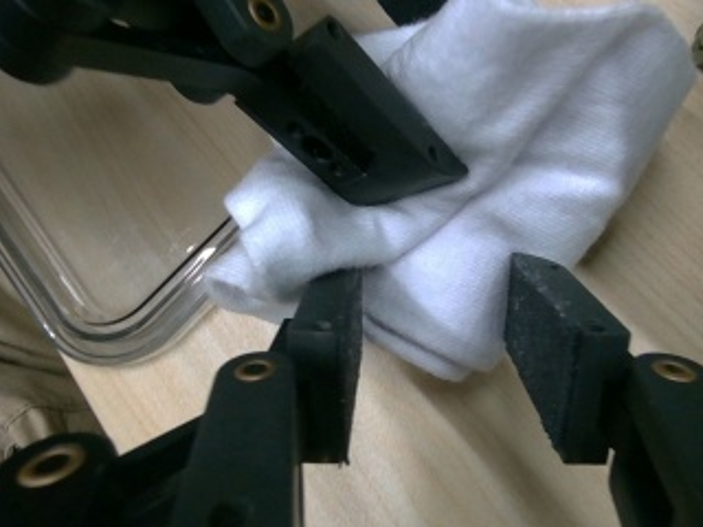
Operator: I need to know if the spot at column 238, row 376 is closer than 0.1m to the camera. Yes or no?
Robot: Yes.
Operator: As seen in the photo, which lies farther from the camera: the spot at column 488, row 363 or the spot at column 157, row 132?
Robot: spot at column 157, row 132
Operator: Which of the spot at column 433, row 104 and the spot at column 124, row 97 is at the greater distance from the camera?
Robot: spot at column 124, row 97
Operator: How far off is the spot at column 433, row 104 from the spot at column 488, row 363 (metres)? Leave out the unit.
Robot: 0.05
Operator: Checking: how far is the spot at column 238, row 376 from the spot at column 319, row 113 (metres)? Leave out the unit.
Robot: 0.05
